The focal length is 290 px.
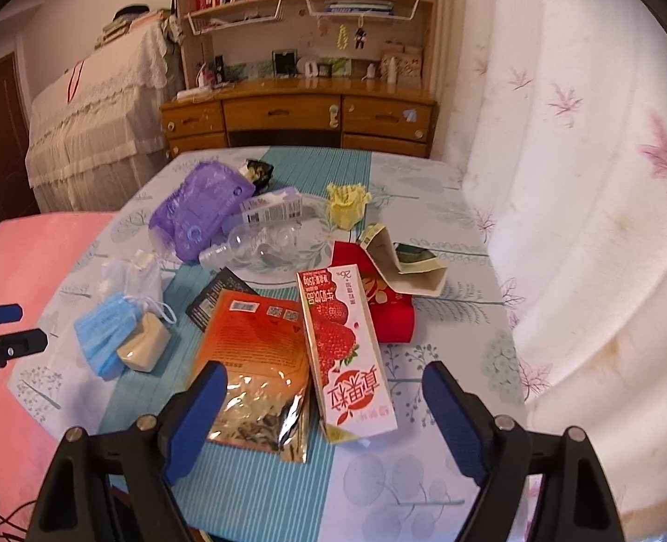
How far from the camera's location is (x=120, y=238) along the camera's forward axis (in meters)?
0.380

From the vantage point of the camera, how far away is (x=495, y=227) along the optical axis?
467 millimetres

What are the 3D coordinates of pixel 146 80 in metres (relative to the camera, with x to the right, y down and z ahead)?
(-0.882, -0.939, 0.910)

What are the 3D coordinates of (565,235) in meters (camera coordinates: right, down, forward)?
(0.280, -0.047, 0.258)

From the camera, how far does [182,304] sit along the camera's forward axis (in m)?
0.293

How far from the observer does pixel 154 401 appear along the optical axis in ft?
0.687

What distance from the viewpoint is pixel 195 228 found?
322 mm

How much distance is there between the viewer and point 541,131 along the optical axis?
0.292 metres

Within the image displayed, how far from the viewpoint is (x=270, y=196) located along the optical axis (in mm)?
385

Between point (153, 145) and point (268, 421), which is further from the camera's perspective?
point (153, 145)

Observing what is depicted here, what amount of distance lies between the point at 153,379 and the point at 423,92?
4.171 ft

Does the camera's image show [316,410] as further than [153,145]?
No

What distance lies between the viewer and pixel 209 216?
32.8cm

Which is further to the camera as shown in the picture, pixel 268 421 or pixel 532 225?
pixel 532 225

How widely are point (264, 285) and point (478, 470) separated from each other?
28.4 cm

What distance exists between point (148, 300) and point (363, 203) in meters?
0.292

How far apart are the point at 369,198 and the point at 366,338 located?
25.3 cm
